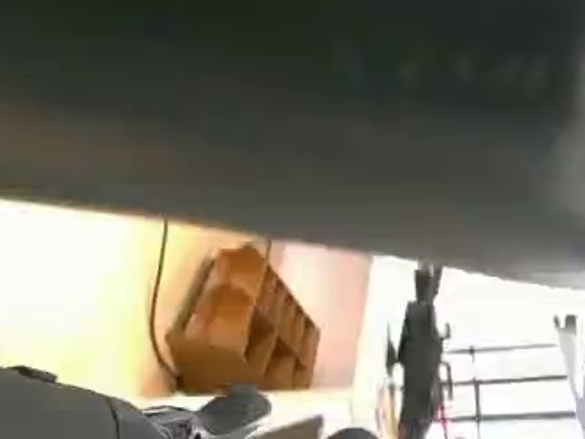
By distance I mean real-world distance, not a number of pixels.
Determine the distance from point (170, 312) to point (332, 332). No need to be exact. About 12 in.
How far does point (32, 302) sit from point (284, 346)? No need to be exact. About 18 in.
Between point (319, 337) and point (170, 312), what's closest to the camera? Point (170, 312).
Point (400, 374) and point (59, 346): which one is nearer to the camera? Point (59, 346).
Which has the lower depth value, point (32, 302) or point (284, 346)? Point (32, 302).
Please verify whether the lens is less than 90 in from point (332, 332). (yes/no) Yes.
